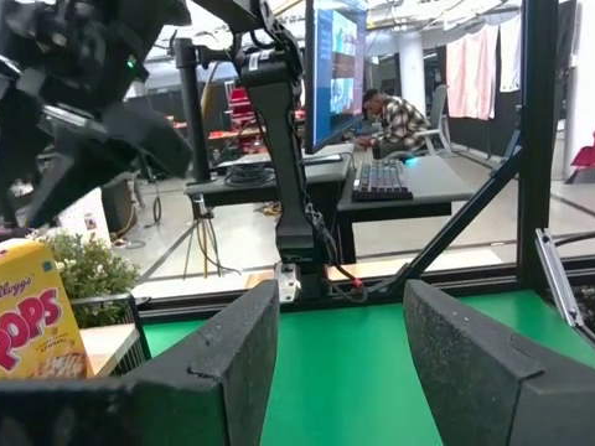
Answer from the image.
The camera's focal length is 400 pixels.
Q1. How far is the spot at (x=403, y=392) from me, looking through this camera in metres? Answer in JSON.
A1. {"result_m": 0.47}

Q2. How far is the spot at (x=470, y=105) from me, looking through this camera in metres? Answer in JSON.
A2. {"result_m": 4.81}

Q3. How far is the spot at (x=574, y=213) from me, looking through this camera in metres? Answer in JSON.
A3. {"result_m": 3.19}

Q4. How far is the spot at (x=491, y=403) from me, looking through this camera in metres? Answer in JSON.
A4. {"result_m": 0.06}

